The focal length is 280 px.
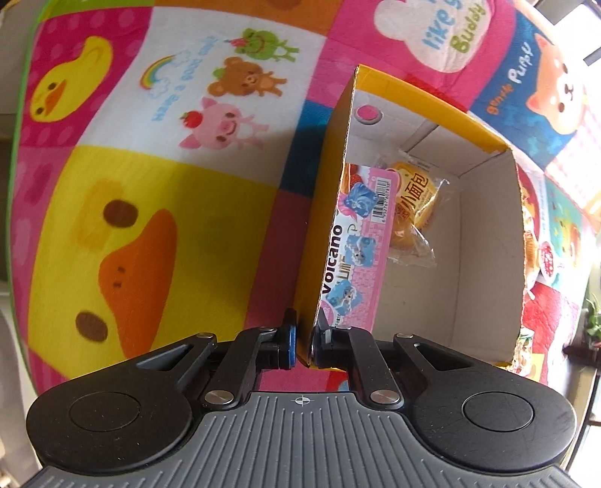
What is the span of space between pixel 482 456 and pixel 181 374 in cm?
7.5

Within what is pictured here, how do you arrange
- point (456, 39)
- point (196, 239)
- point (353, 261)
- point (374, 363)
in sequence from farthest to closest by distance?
point (456, 39)
point (196, 239)
point (353, 261)
point (374, 363)

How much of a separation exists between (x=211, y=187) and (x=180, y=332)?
10.9 cm

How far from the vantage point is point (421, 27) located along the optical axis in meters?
0.215

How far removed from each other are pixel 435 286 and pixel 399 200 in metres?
0.088

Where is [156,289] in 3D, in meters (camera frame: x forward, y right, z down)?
(0.180, -0.102, 0.030)

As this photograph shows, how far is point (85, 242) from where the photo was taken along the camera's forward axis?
0.565 feet

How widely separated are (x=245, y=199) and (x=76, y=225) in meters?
0.144

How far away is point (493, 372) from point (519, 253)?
0.484 ft

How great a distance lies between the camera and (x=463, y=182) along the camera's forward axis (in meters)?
0.224

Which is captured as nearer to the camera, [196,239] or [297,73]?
[196,239]

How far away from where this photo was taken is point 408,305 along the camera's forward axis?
0.714 feet

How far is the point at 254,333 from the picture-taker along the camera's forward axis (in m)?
0.097

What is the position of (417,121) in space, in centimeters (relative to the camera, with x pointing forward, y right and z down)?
(18.7, 9.0, -9.6)

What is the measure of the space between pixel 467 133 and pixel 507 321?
0.147 m

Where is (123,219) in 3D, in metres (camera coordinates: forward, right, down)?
(0.182, -0.134, -0.022)

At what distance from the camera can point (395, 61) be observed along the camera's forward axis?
25.4 cm

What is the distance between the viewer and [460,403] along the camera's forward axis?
0.052 m

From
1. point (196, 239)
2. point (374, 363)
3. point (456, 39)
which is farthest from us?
point (456, 39)

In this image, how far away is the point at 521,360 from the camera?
231 millimetres

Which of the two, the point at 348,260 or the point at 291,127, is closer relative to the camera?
the point at 348,260

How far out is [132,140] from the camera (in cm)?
19.6

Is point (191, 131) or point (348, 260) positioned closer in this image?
point (348, 260)
